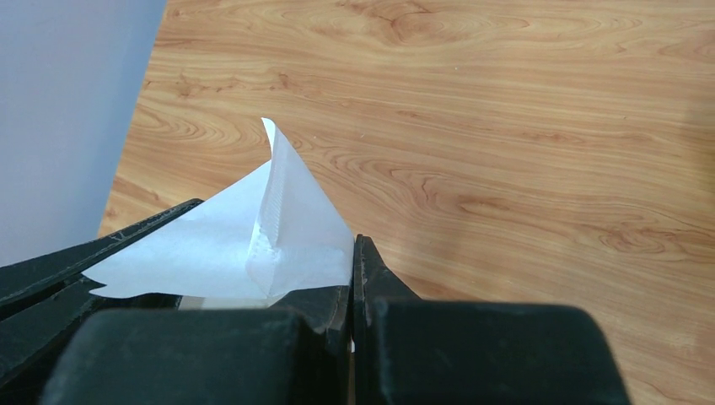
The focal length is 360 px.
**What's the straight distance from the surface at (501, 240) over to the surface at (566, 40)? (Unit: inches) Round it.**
roughly 8in

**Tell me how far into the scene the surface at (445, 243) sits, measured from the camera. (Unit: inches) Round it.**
roughly 15in

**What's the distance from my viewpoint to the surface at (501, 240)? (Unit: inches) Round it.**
roughly 14in

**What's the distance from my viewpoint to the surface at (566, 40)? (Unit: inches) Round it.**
roughly 14in

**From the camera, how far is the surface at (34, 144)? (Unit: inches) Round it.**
roughly 21in

